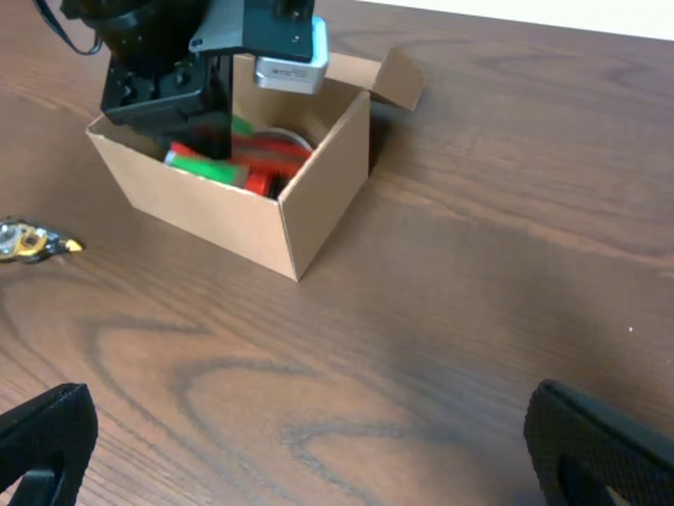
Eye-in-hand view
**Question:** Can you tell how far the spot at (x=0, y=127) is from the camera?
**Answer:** 52.7 cm

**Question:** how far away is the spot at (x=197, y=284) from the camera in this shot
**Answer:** 38.2 cm

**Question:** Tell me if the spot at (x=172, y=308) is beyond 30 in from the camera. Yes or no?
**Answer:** No

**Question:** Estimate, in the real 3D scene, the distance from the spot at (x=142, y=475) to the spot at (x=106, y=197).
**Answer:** 27.6 cm

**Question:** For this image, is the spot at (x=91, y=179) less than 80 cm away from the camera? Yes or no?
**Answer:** Yes

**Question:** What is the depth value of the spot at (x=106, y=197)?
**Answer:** 44.7 cm

